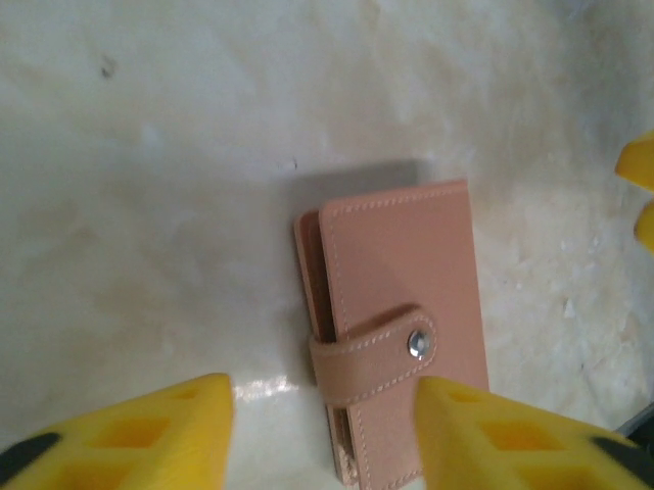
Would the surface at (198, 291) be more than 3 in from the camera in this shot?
Yes.

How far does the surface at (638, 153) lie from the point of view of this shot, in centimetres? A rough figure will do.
17

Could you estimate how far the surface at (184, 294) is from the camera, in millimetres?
115

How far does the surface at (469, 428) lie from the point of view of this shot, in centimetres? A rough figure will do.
7

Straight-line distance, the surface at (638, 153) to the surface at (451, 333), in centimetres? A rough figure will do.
12

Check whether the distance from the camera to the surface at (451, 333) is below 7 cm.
No.

